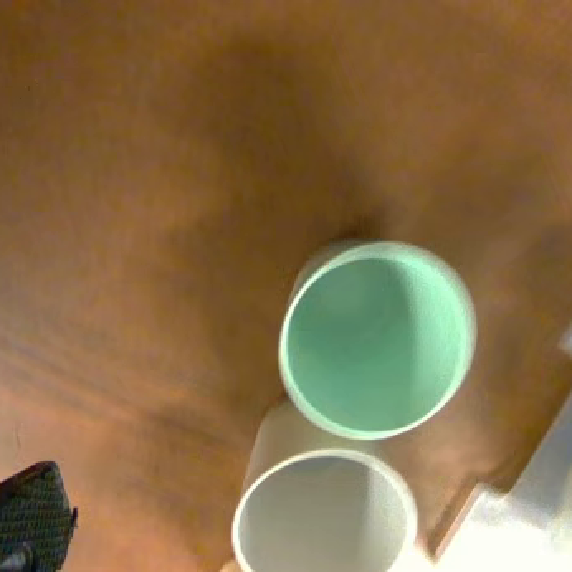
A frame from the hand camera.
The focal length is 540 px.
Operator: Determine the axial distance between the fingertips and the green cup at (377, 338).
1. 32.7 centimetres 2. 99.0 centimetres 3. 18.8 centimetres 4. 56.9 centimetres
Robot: 3. 18.8 centimetres
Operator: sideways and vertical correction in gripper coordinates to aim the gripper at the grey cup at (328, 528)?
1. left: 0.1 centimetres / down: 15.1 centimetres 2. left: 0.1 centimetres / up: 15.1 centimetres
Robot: 1. left: 0.1 centimetres / down: 15.1 centimetres
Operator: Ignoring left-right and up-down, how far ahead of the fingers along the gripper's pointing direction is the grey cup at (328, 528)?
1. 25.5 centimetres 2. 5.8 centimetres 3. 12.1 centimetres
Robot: 3. 12.1 centimetres
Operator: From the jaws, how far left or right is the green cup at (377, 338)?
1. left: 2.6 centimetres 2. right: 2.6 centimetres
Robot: 2. right: 2.6 centimetres
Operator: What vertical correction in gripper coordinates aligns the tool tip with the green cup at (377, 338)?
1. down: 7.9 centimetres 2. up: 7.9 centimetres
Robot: 1. down: 7.9 centimetres
